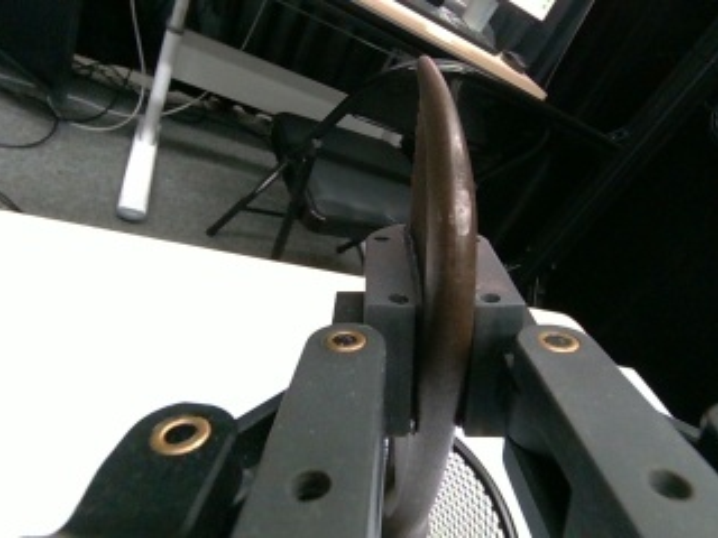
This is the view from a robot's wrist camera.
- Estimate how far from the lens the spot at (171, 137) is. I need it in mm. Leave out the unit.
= 1696
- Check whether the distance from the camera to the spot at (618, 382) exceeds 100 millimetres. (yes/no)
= No
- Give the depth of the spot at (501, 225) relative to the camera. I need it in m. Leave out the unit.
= 1.379
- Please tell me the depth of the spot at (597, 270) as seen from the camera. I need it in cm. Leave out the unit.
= 128.1
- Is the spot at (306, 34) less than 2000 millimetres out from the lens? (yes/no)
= Yes
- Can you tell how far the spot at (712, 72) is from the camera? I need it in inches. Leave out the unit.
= 39.4
